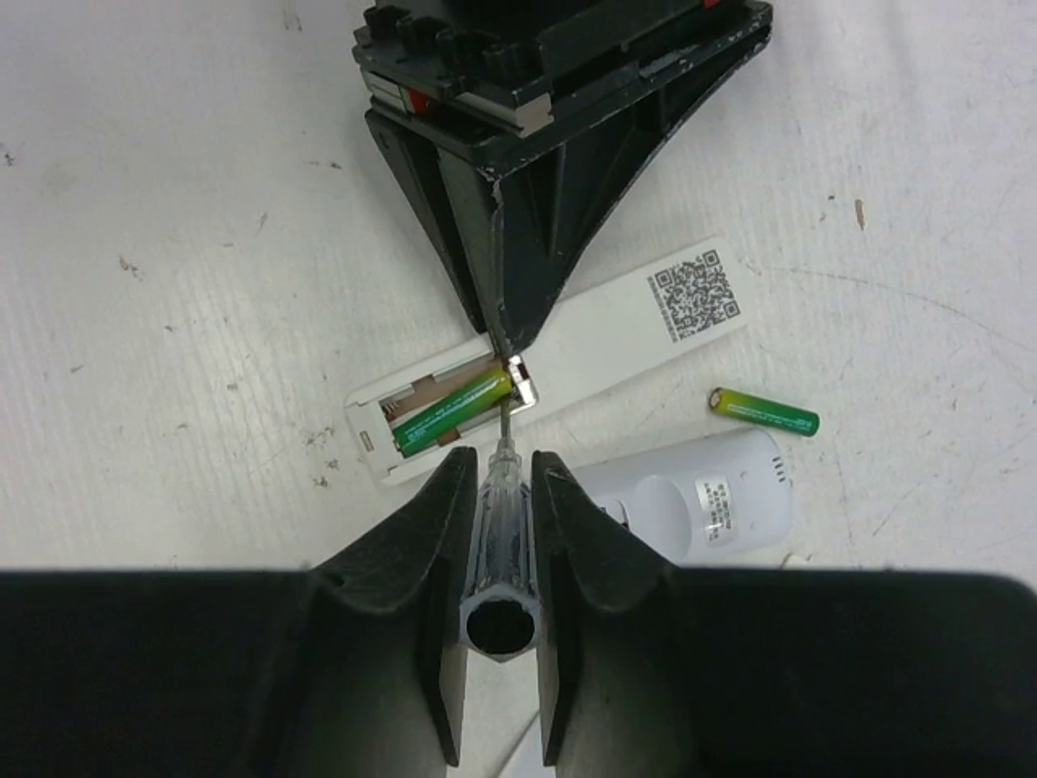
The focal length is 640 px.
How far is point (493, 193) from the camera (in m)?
0.154
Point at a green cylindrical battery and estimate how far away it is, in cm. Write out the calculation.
Location: (729, 404)
Edge pixels: (709, 398), (819, 427)
Apparent size = √((819 - 709)² + (427 - 398)²) = 114 px
True size ≈ 4.4 cm
Distance = focal length · true size / apparent size = 640 · 4.4 / 114 = 24.7 cm
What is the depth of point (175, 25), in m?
0.222
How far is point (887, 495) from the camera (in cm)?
26.3
